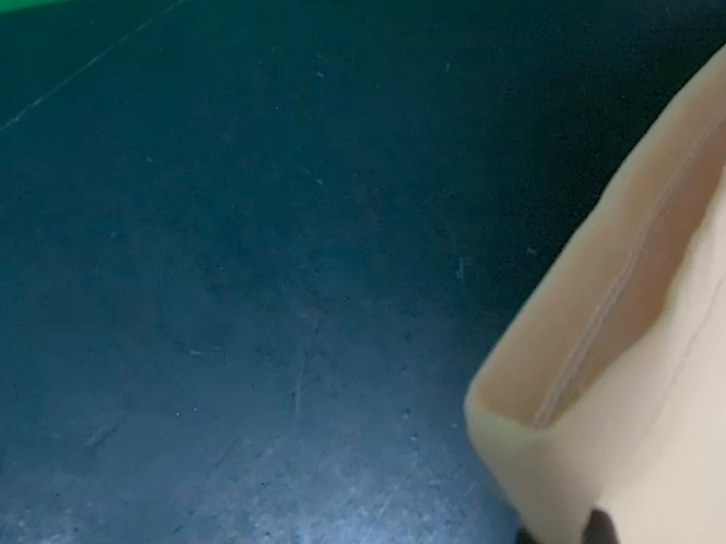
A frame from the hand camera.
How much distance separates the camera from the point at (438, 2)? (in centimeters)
20.4 cm, roughly.
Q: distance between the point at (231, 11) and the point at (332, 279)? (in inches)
I get 2.9 in.
